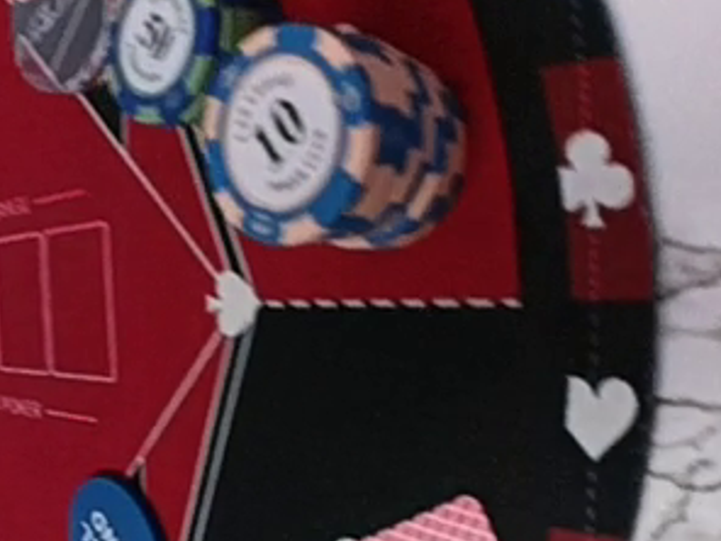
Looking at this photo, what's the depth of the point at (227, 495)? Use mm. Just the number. 203
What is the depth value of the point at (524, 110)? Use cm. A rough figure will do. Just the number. 15
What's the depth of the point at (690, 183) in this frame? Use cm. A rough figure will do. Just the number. 13
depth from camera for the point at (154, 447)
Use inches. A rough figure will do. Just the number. 9
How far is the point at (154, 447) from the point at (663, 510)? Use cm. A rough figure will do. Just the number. 14
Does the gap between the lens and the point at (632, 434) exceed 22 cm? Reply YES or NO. NO
